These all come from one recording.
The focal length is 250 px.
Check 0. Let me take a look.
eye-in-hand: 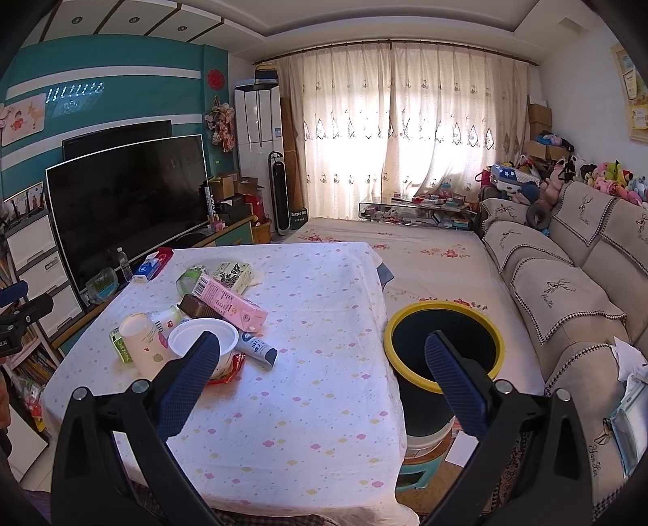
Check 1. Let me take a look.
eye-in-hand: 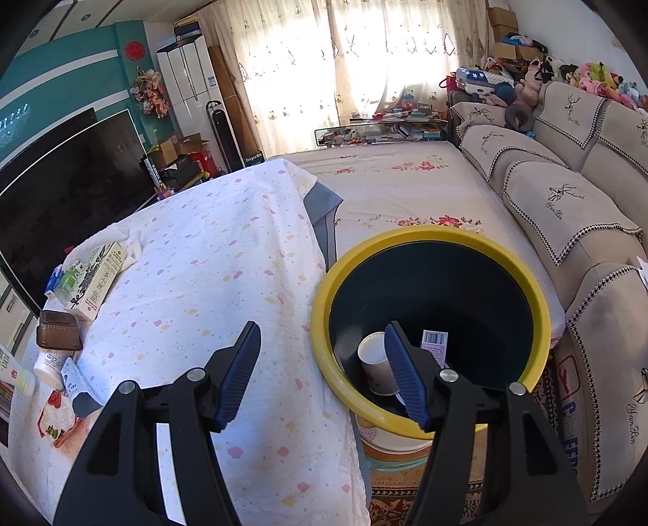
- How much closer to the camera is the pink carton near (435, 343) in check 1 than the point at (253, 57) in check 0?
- 78.1 in
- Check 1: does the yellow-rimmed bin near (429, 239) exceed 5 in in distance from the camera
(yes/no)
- yes
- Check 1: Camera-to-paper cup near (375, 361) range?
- about 11.6 in
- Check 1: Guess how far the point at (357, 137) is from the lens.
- about 83.7 in
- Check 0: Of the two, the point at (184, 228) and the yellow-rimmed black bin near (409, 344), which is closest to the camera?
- the yellow-rimmed black bin near (409, 344)
